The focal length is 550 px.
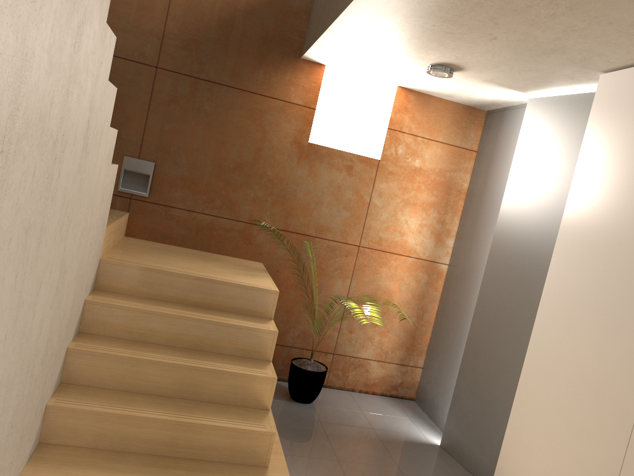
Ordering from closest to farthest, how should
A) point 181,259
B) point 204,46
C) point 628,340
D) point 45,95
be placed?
point 45,95 < point 628,340 < point 181,259 < point 204,46

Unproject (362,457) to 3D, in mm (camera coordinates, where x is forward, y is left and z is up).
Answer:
(3479, -288, -1387)

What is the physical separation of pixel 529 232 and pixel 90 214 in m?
2.59

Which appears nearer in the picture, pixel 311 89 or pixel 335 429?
pixel 335 429

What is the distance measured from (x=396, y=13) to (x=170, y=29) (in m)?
1.93

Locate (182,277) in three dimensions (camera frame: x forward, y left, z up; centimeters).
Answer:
(322, 79, -23)

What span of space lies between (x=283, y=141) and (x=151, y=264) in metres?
1.50

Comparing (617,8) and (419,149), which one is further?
(419,149)

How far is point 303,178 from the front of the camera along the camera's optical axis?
430 cm

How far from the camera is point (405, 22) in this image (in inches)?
113

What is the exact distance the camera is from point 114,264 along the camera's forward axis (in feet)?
10.3

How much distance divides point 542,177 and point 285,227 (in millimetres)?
1897

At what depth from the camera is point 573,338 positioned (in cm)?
274

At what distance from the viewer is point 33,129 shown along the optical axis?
4.80ft

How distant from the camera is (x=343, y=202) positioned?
439cm

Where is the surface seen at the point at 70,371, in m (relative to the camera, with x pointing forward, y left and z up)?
(2.68, 1.20, -0.65)

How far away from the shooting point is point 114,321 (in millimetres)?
2932

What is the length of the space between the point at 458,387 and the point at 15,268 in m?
3.10

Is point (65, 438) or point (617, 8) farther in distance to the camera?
point (65, 438)

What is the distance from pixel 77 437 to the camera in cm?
248

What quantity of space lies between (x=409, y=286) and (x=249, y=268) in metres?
1.44

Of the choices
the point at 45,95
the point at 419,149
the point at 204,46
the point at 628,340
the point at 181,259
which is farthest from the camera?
the point at 419,149

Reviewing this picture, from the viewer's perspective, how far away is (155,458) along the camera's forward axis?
2.53 meters
